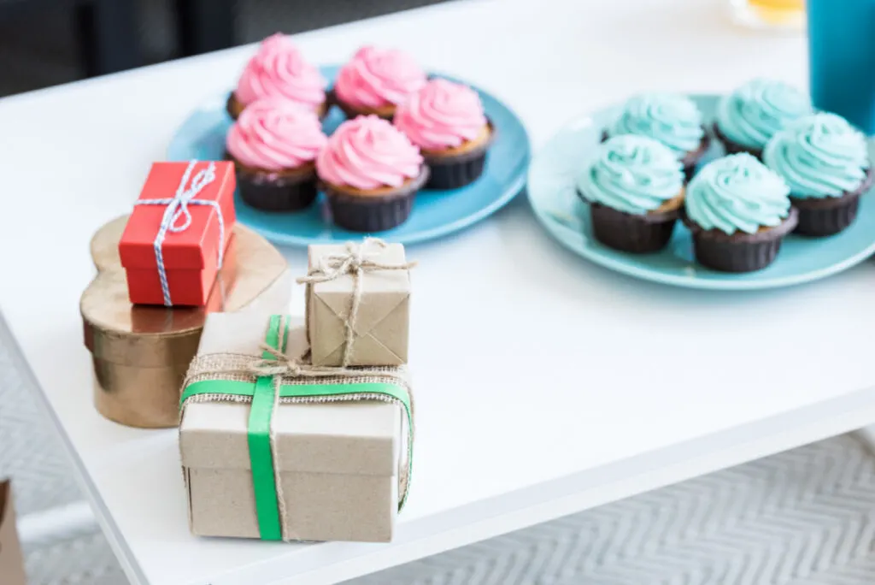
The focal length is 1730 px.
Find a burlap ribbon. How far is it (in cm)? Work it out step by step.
Location: (289, 389)
Edges: (184, 391), (411, 426)
Apparent size = √((411 − 184)² + (426 − 391)²) = 230 px
Actual size ≈ 13.0 cm
Distance = focal length × actual size / apparent size = 1730 × 13.0 / 230 = 97.8 cm
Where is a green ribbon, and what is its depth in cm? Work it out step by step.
Location: (265, 418)
Edges: (181, 408), (408, 396)
Apparent size = √((408 − 181)² + (408 − 396)²) = 227 px
Actual size ≈ 12.7 cm
Distance = focal length × actual size / apparent size = 1730 × 12.7 / 227 = 96.8 cm
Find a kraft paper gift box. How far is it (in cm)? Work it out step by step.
Location: (290, 438)
Edges: (188, 373), (400, 506)
Apparent size = √((400 − 188)² + (506 − 373)²) = 250 px
Actual size ≈ 14.0 cm
Distance = focal length × actual size / apparent size = 1730 × 14.0 / 250 = 96.9 cm
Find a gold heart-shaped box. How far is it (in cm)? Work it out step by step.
Location: (161, 331)
Edges: (96, 376), (272, 247)
Apparent size = √((272 − 96)² + (376 − 247)²) = 218 px
Actual size ≈ 13.5 cm
Distance = focal length × actual size / apparent size = 1730 × 13.5 / 218 = 107.1 cm
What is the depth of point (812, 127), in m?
1.227
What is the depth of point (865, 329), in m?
1.162
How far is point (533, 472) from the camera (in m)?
1.044
